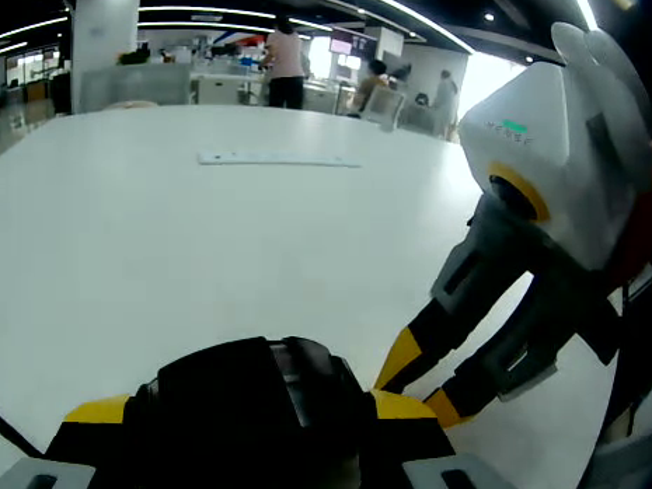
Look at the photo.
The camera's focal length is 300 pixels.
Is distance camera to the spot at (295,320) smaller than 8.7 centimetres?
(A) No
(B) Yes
A
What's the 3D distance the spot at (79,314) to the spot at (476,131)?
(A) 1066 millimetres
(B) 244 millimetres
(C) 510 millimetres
B
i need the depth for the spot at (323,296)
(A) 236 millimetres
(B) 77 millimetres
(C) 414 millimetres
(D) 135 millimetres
A
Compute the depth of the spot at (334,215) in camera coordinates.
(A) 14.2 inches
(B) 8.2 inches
A
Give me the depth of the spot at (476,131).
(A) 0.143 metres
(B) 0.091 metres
B
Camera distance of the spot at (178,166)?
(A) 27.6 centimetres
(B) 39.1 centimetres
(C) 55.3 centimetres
B
